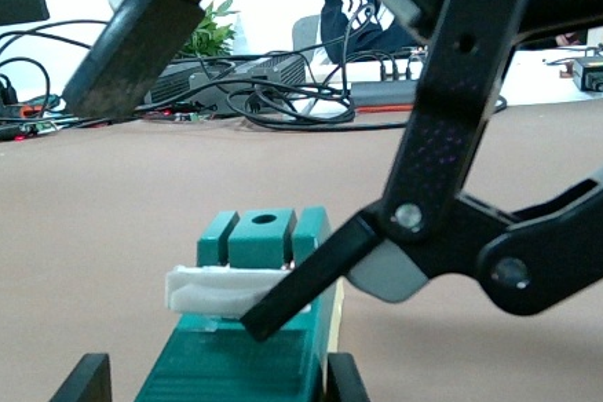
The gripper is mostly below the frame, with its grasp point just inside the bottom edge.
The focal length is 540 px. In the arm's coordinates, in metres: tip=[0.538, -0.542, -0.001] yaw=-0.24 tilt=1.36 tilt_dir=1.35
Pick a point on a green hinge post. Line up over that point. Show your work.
Green hinge post: at (263, 237)
Going straight down, the gripper lands at: (226, 397)
Error right in the picture ≈ 0.016 m
Error up in the picture ≈ 0.022 m
Picture right, in the arm's axes = (cos(yaw), sin(yaw)) = (cos(-0.24), sin(-0.24)) = (0.971, -0.238)
Picture up, in the arm's axes = (-sin(yaw), cos(yaw)) = (0.238, 0.971)
Move = error right * picture right + error up * picture up = 0.016 * (0.971, -0.238) + 0.022 * (0.238, 0.971) = (0.021, 0.018) m
New position = tip + move = (0.538, -0.542) + (0.021, 0.018) = (0.559, -0.524) m
Length of the move = sqrt(0.021^2 + 0.018^2) = 0.028 m
Lined up before moving (within 0.02 m)? 0.028 >= 0.02, so no
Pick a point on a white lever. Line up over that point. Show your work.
White lever: at (215, 288)
Going straight down, the gripper lands at: (226, 397)
Error right in the picture ≈ 0.004 m
Error up in the picture ≈ -0.010 m, ignoring height (the point only appears above the landing spot because of the viewpoint)
Picture right, in the arm's axes = (cos(yaw), sin(yaw)) = (cos(-0.24), sin(-0.24)) = (0.971, -0.238)
Picture up, in the arm's axes = (-sin(yaw), cos(yaw)) = (0.238, 0.971)
Move = error right * picture right + error up * picture up = 0.004 * (0.971, -0.238) + (-0.010) * (0.238, 0.971) = (0.002, -0.011) m
New position = tip + move = (0.538, -0.542) + (0.002, -0.011) = (0.540, -0.553) m
Length of the move = sqrt(0.002^2 + (-0.011)^2) = 0.011 m
Lined up before moving (within 0.02 m)? 0.011 < 0.02, so yes
